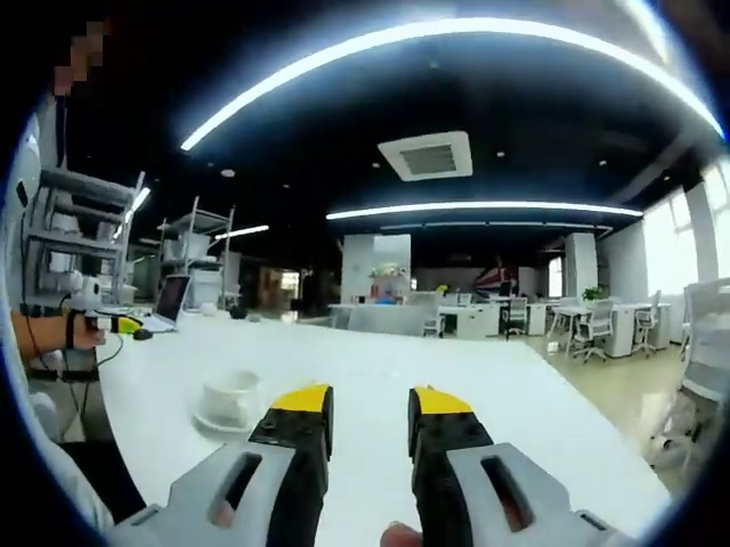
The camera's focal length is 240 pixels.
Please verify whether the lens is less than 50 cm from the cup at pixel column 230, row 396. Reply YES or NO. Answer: YES.
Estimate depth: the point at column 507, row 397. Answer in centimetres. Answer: 39.5
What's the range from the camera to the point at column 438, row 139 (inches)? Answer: 81.0
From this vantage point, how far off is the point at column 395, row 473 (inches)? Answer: 8.3
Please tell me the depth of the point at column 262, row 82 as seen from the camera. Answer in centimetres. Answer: 129.8
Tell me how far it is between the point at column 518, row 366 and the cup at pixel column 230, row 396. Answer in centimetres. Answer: 71.1
